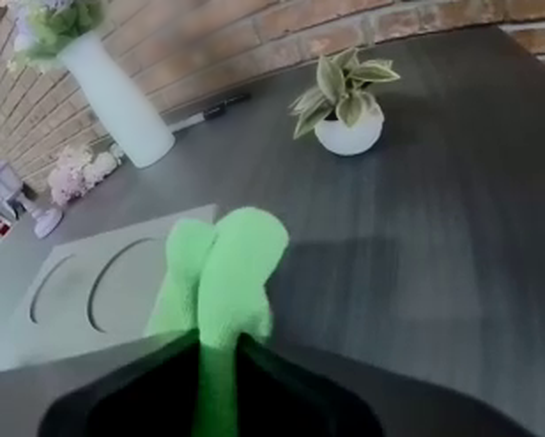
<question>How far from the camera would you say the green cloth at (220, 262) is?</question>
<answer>approximately 11.0 centimetres</answer>
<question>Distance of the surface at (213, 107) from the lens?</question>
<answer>approximately 46.2 centimetres</answer>
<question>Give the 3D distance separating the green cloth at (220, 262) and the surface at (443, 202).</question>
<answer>approximately 16.3 centimetres</answer>
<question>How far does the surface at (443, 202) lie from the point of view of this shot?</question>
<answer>approximately 18.2 centimetres</answer>
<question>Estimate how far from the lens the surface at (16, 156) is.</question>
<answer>approximately 104.9 centimetres</answer>
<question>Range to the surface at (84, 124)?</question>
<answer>approximately 73.4 centimetres</answer>
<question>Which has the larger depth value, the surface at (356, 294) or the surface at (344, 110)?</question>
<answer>the surface at (344, 110)</answer>
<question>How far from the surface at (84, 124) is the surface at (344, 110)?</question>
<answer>approximately 90.7 centimetres</answer>
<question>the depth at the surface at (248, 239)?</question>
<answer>approximately 11.6 centimetres</answer>
